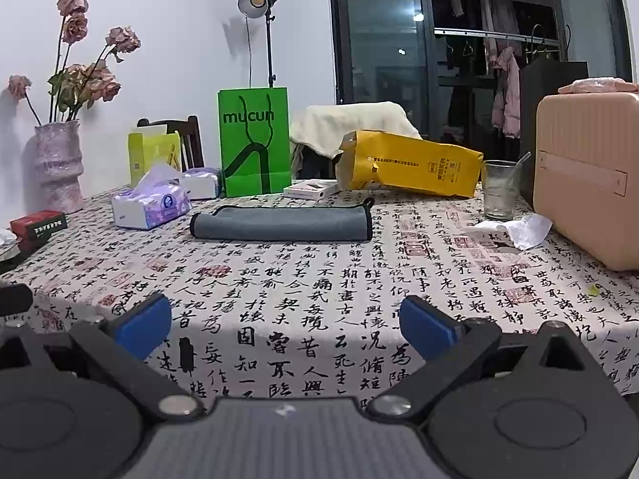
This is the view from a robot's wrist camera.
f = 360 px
Is the 4 centimetres finger gap wide enough to fit the tissue box at 164,202?
Options: No | Yes
No

With the grey towel at 230,222 as the destination, does the green bag at 251,116 travel closer to the camera or farther from the camera?
Options: closer | farther
closer

To place the green bag at 251,116 at the tissue box at 164,202, would a person move it down or up in the picture?
Options: down | up
down

the move from the grey towel at 230,222 to the tissue box at 164,202 in camera left/right, up/down, forward/back?
Options: 15.1 centimetres to the right, then 3.5 centimetres down, then 10.6 centimetres forward | 15.1 centimetres to the left, then 3.5 centimetres down, then 10.6 centimetres forward | 15.1 centimetres to the right, then 3.5 centimetres up, then 10.6 centimetres forward | 15.1 centimetres to the left, then 3.5 centimetres up, then 10.6 centimetres forward
15.1 centimetres to the left, then 3.5 centimetres up, then 10.6 centimetres forward

